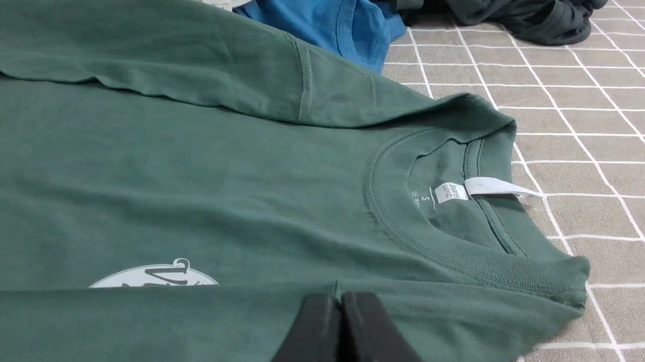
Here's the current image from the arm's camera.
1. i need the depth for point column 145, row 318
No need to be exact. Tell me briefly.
Point column 145, row 318 sits 0.32 meters from the camera.
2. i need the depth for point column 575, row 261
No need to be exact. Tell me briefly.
Point column 575, row 261 sits 0.37 meters from the camera.
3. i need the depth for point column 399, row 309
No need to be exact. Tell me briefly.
Point column 399, row 309 sits 0.33 meters from the camera.
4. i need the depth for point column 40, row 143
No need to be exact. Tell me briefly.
Point column 40, row 143 sits 0.44 meters from the camera.
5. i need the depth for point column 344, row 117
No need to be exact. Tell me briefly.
Point column 344, row 117 sits 0.50 meters from the camera.
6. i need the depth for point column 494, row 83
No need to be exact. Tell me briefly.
Point column 494, row 83 sits 0.57 meters from the camera.
